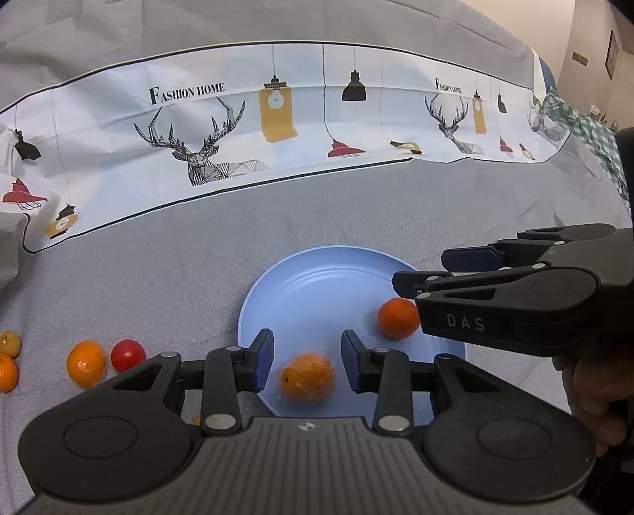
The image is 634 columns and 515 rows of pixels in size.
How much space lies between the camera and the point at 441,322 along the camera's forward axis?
0.12 metres

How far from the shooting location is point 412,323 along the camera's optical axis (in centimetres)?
24.2

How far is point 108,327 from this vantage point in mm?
221

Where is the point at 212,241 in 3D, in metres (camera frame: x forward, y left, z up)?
(0.316, 0.109, 0.026)

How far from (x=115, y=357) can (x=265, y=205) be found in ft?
0.85

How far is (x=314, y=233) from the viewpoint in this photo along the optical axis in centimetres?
34.3

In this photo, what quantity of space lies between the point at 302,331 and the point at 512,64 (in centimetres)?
108.3

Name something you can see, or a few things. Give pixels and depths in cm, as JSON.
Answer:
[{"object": "red tomato", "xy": [128, 355], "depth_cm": 18.7}, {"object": "light blue plate", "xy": [317, 277], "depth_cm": 29.0}, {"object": "orange mandarin", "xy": [86, 363], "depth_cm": 16.9}]

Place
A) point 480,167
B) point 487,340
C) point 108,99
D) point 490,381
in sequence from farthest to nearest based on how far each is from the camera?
point 480,167 > point 108,99 > point 487,340 > point 490,381

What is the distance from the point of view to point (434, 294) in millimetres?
134

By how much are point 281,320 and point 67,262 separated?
0.887 ft

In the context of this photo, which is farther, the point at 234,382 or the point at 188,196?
the point at 188,196

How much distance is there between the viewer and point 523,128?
77.5cm

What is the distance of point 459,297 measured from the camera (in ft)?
0.40

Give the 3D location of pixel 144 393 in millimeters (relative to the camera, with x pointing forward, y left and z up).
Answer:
(65, 45, -35)

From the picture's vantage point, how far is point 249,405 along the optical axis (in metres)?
0.20

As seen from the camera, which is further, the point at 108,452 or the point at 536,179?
the point at 536,179

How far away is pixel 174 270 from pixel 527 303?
29.4cm
